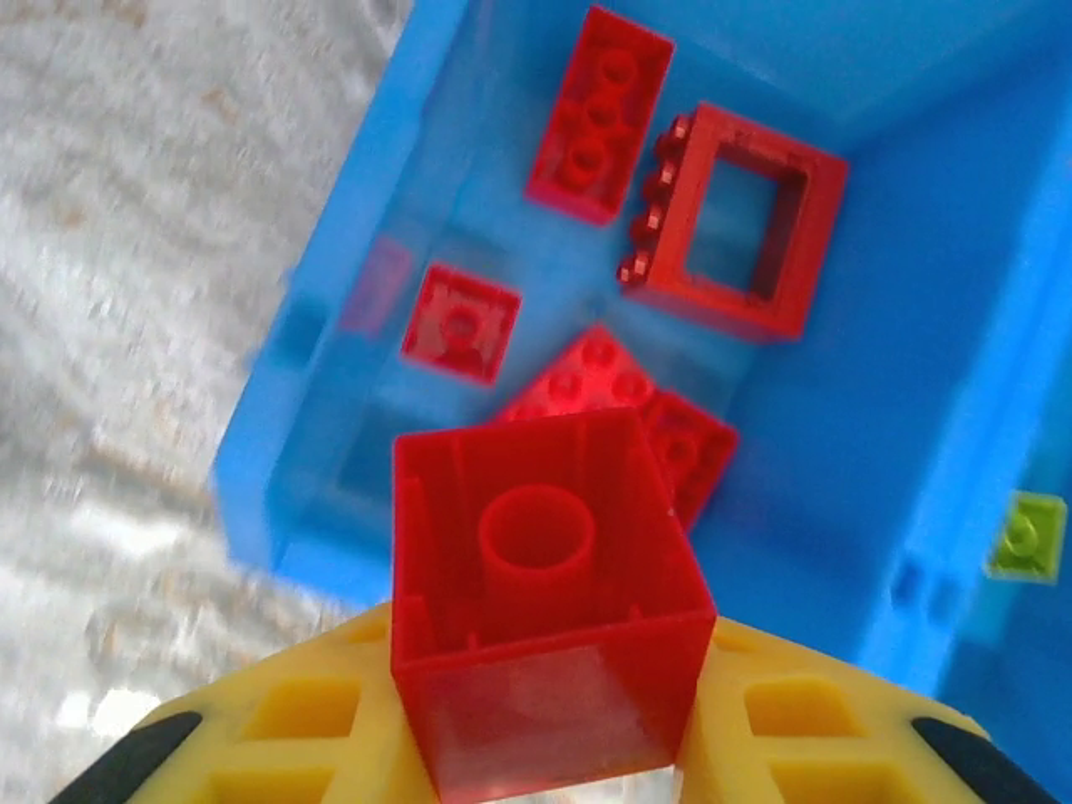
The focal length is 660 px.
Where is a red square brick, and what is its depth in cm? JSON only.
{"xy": [545, 587], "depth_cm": 6.9}
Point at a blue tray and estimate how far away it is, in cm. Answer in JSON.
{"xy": [938, 421], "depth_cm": 15.0}
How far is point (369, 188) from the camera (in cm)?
12.5
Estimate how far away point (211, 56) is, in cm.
22.2
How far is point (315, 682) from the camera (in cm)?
6.8
